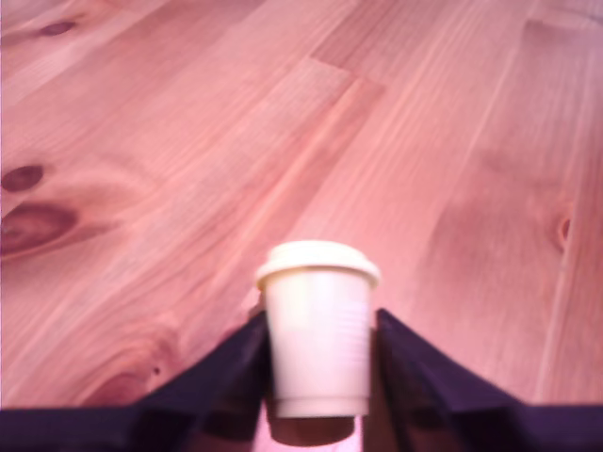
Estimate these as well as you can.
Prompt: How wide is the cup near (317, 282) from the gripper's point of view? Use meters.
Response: approximately 0.026 m

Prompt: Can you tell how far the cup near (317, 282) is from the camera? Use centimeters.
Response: approximately 10.7 cm

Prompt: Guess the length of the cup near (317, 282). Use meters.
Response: approximately 0.042 m

